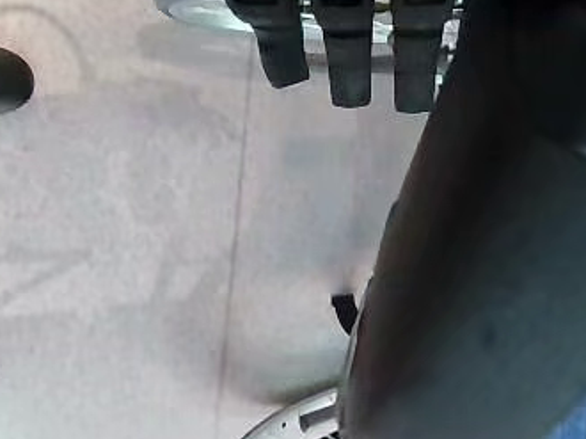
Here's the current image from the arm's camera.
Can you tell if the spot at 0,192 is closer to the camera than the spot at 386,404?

No.

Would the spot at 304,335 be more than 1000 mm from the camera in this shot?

No.

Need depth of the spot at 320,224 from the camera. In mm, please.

708 mm.

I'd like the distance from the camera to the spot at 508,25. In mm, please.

48 mm.

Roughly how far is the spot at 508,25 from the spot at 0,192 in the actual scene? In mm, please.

633 mm.

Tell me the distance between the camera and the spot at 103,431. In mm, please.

698 mm.

